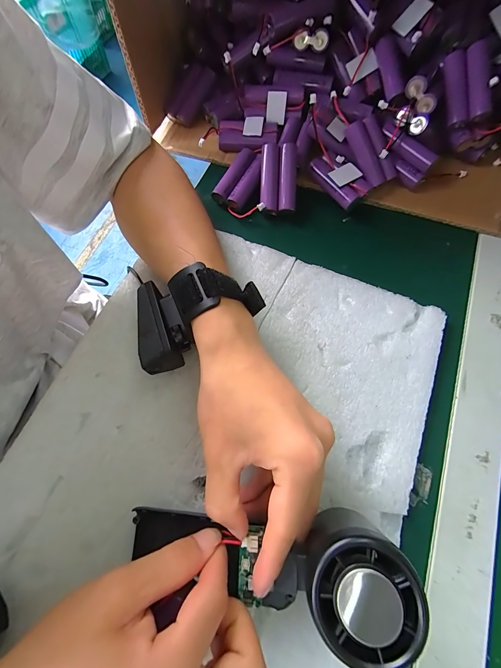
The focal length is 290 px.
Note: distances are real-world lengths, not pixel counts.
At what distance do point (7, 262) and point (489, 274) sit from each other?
42.8cm

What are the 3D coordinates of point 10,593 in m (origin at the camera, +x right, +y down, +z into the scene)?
(-0.153, 0.165, 0.185)

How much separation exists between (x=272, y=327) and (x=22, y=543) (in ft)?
0.772

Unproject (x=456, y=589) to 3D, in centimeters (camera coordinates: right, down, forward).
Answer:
(13.7, 17.0, 21.0)

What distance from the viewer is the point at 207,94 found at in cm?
34.3

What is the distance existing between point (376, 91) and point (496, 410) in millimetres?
336

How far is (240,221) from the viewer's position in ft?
1.016

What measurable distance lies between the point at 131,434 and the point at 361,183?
31.8 cm

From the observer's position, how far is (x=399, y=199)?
0.313 m

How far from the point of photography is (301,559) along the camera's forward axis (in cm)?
17.5

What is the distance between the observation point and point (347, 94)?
1.005ft

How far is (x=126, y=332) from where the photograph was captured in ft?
0.816

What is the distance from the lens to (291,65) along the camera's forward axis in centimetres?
31.3

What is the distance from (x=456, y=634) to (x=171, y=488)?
20.6 cm

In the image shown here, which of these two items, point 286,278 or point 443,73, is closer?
point 286,278

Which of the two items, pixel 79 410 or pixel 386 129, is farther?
pixel 386 129

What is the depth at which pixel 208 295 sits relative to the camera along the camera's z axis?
190mm

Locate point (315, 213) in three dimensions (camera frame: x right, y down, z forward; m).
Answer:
(0.071, -0.134, 0.322)

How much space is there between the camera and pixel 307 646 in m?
0.188

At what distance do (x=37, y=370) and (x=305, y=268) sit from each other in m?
0.275

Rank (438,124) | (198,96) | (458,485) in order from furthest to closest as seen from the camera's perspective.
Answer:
(198,96), (438,124), (458,485)

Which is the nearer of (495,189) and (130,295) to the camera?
(130,295)

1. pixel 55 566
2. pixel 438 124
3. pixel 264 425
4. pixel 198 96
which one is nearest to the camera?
pixel 264 425
